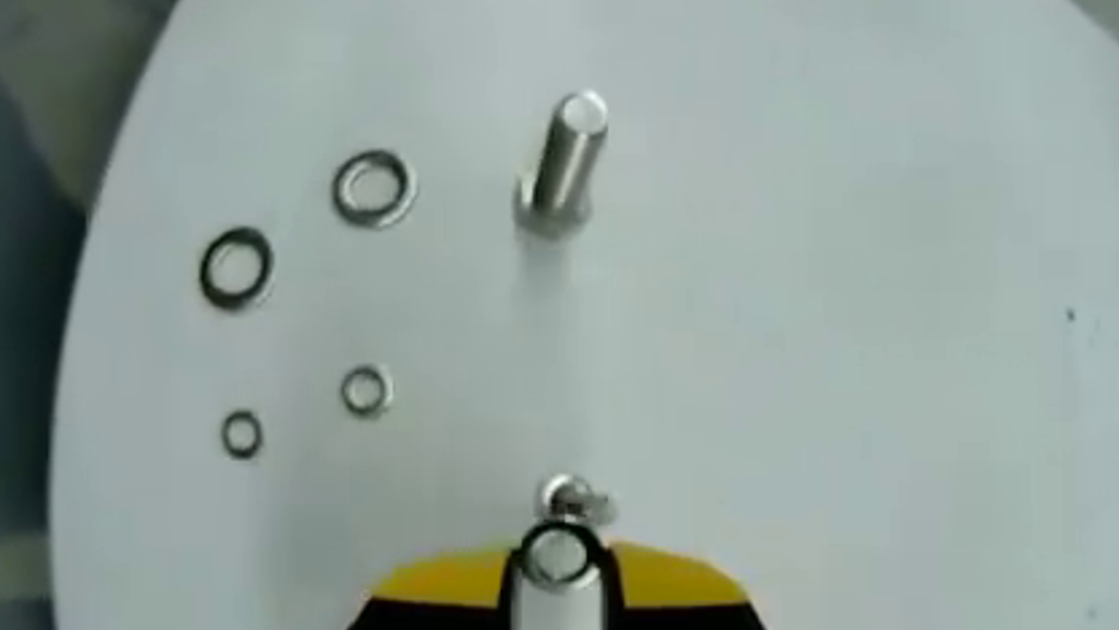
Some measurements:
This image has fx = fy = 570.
From the small washer at (375, 160), how far is the large silver bolt at (555, 195) in millimeters? No need to be exact. Answer in a sentence.
As the crow flies, the small washer at (375, 160) to the large silver bolt at (555, 195) is 82 millimetres.
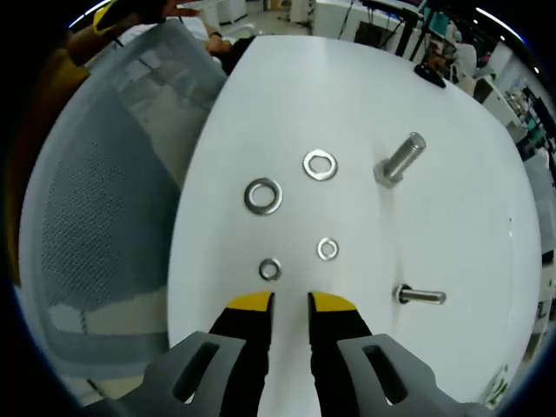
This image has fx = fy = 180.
From the large silver bolt at (388, 169), how far is the small washer at (325, 175) in millimeters? No need to be exact. Answer in a sentence.
As the crow flies, the large silver bolt at (388, 169) to the small washer at (325, 175) is 66 millimetres.
